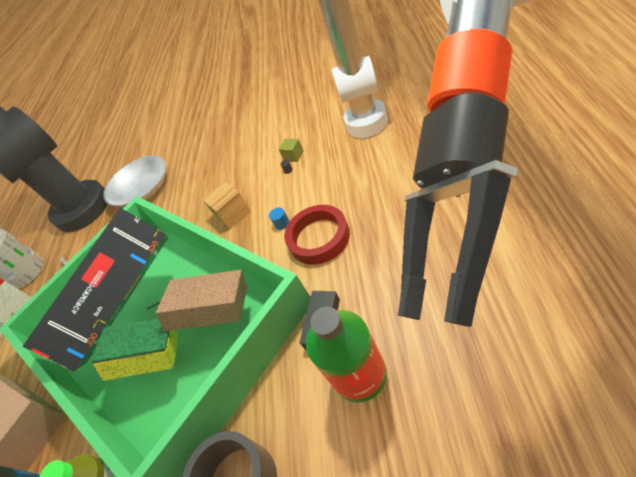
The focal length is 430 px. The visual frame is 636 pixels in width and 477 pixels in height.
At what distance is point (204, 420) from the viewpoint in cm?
50.8

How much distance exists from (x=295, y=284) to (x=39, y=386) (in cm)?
46.2

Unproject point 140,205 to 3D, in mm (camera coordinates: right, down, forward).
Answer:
(-318, -59, 765)

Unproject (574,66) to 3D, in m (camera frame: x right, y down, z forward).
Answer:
(0.451, -0.302, 0.744)

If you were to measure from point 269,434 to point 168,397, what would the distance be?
16.5 cm

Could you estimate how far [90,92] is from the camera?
134.9 centimetres

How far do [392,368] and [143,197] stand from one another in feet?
1.976

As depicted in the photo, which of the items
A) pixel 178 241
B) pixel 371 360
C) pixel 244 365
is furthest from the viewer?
pixel 178 241

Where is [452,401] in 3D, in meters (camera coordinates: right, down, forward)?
(0.151, 0.183, 0.476)

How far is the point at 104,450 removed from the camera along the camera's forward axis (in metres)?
0.489

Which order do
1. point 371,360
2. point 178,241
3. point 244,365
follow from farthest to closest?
point 178,241 → point 244,365 → point 371,360

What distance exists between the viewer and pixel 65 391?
0.573 metres

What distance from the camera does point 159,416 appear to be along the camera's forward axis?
0.576 metres

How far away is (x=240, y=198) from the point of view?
745 mm

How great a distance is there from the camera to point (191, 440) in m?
0.501

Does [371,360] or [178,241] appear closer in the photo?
[371,360]

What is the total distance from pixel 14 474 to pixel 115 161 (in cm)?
74.7

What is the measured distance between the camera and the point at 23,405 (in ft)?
1.891

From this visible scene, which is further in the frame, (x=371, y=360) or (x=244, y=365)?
(x=244, y=365)

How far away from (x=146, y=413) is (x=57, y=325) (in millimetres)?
168

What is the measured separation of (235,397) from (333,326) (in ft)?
0.691

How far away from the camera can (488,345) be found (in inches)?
19.75
